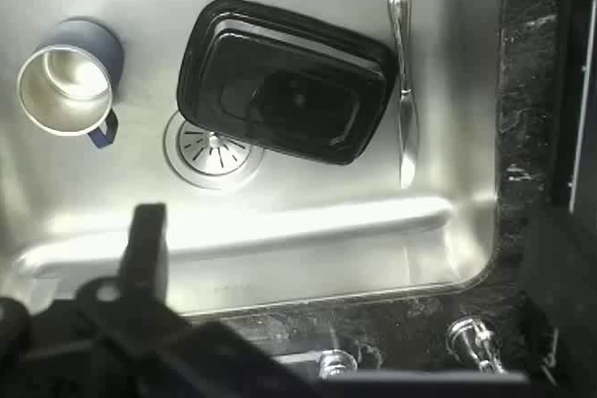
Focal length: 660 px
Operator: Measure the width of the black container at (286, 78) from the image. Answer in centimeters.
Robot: Probably around 14.4cm.
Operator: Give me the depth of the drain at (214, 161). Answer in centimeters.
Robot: Its depth is about 78.0cm.
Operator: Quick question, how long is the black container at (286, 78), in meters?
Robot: Best guess, 0.219m.
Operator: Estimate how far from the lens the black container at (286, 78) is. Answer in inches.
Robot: It's 26.6in away.
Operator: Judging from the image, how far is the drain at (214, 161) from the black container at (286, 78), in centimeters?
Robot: Roughly 15.5cm.
